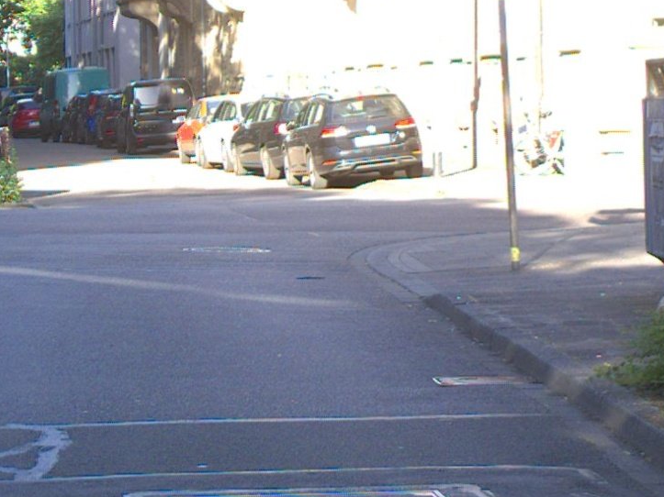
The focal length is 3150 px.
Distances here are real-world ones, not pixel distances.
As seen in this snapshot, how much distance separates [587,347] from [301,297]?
18.0ft

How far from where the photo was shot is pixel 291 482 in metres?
12.1

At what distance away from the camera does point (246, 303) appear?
21367 mm

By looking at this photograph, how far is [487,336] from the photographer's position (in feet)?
62.2

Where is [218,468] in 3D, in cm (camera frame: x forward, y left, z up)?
(1260, 45, -87)

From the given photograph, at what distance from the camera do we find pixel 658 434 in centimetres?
1315

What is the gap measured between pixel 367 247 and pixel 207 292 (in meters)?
6.07

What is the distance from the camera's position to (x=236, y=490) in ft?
38.9

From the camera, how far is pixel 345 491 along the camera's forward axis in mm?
11881

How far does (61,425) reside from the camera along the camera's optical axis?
47.0 ft

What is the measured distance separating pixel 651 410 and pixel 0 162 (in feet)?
96.4

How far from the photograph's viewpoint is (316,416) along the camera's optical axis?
47.0ft

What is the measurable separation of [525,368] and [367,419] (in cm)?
278

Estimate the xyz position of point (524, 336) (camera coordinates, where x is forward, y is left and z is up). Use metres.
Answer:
(17.62, -1.07, -0.48)

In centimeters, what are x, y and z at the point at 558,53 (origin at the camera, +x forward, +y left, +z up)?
(4874, -349, 298)

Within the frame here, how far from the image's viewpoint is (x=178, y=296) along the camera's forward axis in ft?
71.1
